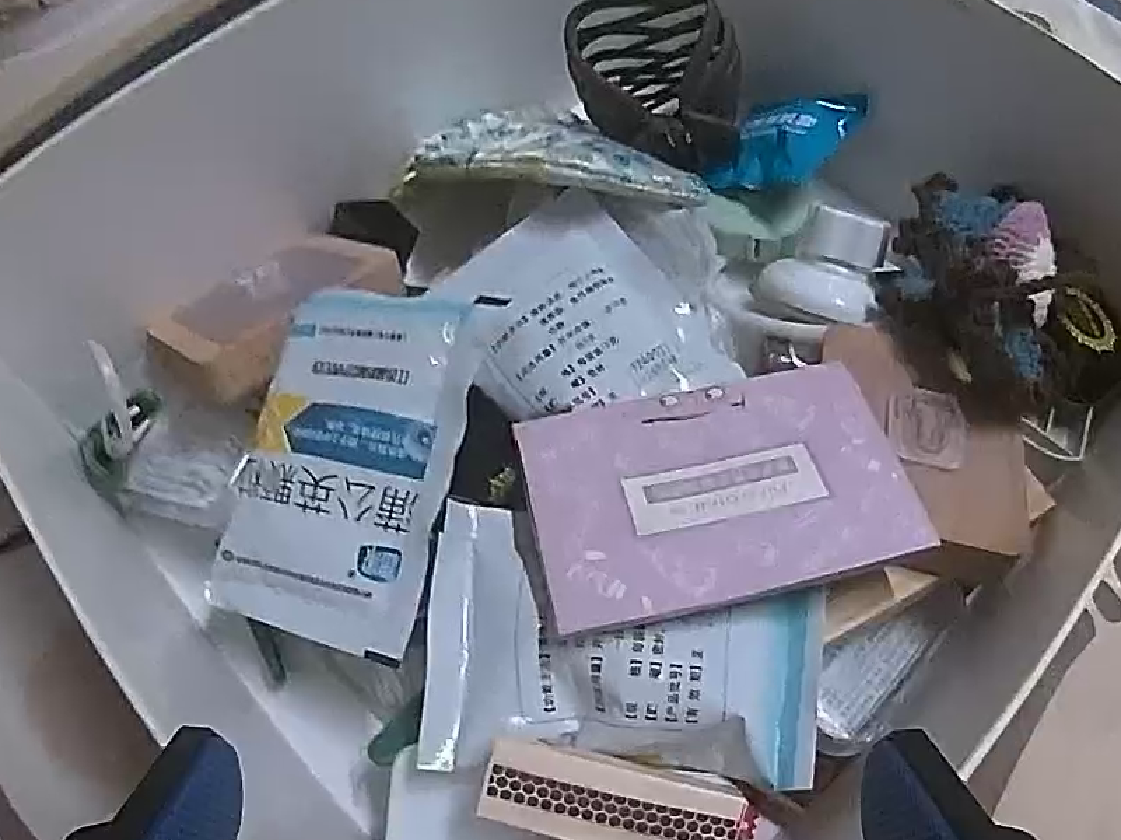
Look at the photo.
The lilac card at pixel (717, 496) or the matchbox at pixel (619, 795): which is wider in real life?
The lilac card.
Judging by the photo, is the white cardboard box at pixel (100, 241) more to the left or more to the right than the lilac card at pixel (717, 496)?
Left.
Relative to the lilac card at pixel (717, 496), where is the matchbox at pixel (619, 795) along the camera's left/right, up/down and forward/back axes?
2.6 centimetres left; 6.3 centimetres down; 3.3 centimetres back.
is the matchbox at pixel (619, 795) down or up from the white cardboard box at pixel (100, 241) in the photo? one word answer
Down.
